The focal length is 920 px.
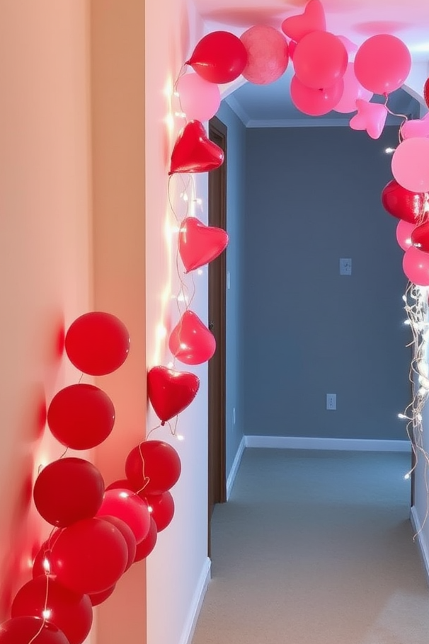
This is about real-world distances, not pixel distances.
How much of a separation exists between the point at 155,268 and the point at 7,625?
1227 mm

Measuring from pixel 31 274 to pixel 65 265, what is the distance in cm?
26

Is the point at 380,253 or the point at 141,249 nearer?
the point at 141,249

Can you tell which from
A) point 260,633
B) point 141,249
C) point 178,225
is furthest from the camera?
point 260,633

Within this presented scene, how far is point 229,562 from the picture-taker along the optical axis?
4342 mm

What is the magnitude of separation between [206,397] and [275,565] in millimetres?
991

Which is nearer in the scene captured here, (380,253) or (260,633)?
(260,633)

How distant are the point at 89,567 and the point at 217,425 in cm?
360

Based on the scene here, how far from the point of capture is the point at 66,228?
2091 mm

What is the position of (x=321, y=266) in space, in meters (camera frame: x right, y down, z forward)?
(0.75, -0.39, 6.45)

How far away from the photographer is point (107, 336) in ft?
6.34

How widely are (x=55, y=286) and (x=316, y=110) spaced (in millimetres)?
1516

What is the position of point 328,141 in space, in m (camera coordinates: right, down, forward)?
(0.78, -1.25, 6.34)

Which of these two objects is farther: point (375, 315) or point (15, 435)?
point (375, 315)

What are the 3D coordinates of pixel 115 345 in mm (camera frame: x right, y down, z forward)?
(-209, 49, 1940)

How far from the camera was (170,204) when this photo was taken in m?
2.79

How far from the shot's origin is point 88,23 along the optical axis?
228 centimetres

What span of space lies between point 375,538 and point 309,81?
2616mm

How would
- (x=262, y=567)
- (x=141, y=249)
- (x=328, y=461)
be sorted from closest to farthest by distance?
(x=141, y=249), (x=262, y=567), (x=328, y=461)

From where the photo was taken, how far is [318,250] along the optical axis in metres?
6.44

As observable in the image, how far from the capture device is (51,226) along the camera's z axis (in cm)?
197

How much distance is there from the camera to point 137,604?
2.45m

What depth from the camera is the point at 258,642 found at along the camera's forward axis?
138 inches
